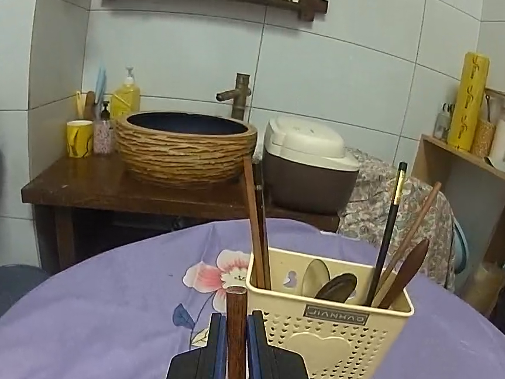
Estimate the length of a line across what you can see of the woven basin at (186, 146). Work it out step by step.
Real size ≈ 33.8 cm
Edges: (115, 142), (249, 156)
Size in pixels = √((249 - 115)² + (156 - 142)²) = 135 px
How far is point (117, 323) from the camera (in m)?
0.415
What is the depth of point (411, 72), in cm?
114.2
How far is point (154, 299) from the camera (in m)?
0.466
